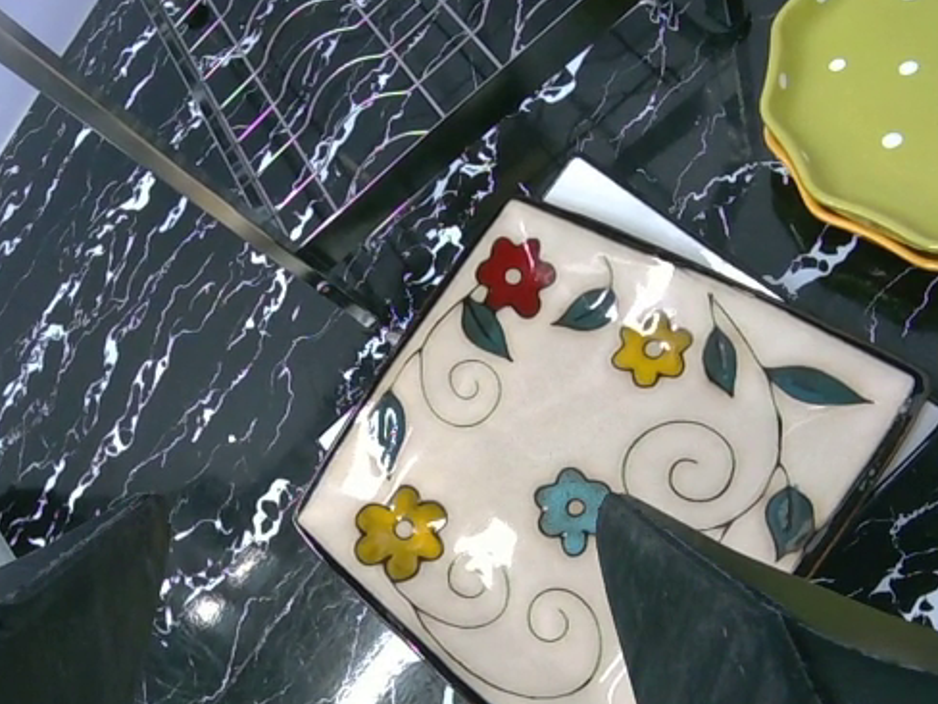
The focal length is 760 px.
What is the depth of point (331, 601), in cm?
44.2
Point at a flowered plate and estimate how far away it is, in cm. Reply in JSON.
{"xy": [581, 368], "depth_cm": 35.4}
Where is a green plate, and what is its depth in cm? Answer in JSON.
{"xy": [879, 93], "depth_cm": 33.5}
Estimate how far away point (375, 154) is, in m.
0.513
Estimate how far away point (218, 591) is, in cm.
48.6
